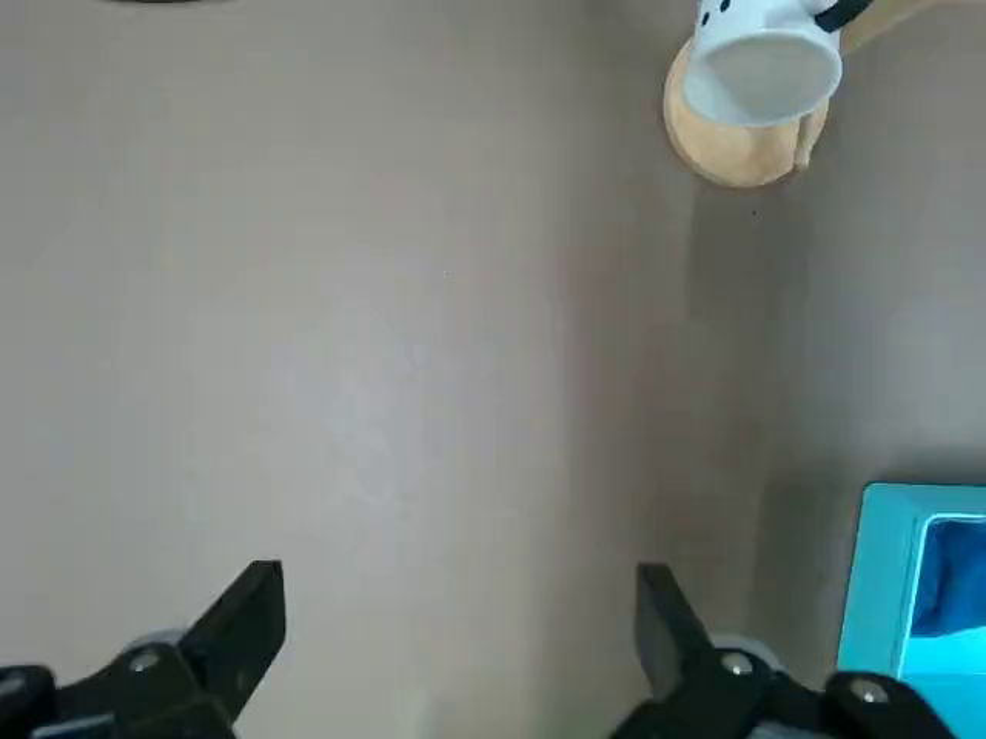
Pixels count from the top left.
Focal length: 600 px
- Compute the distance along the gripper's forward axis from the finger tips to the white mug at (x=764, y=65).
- That'd be 24.2 centimetres.
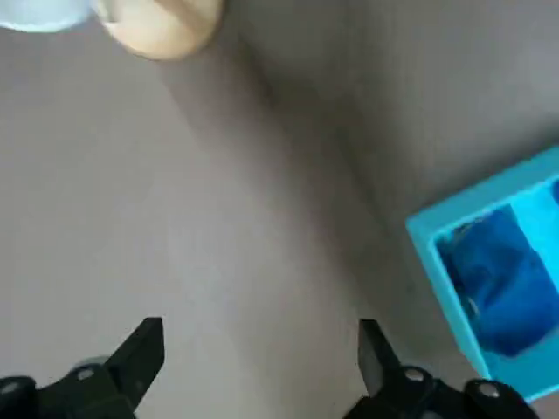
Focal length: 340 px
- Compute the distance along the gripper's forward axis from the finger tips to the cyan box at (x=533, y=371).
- That'd be 25.2 centimetres.
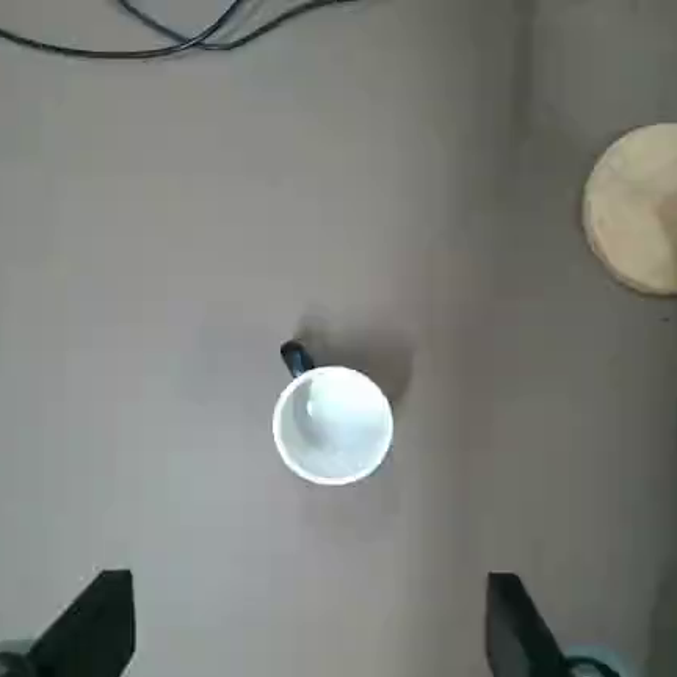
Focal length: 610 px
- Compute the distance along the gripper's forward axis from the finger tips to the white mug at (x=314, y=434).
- That'd be 40.4 centimetres.
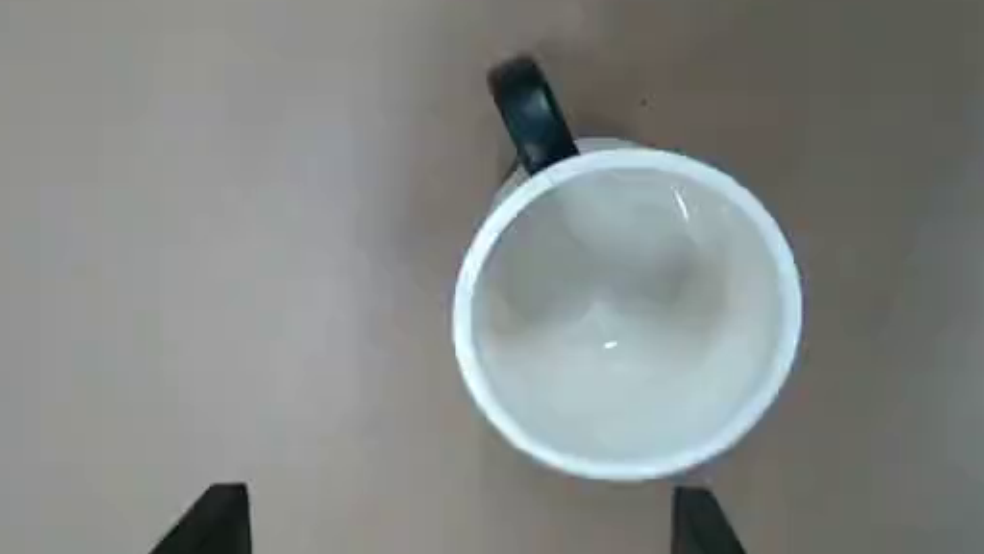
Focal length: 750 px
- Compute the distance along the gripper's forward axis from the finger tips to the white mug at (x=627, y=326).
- That'd be 13.9 centimetres.
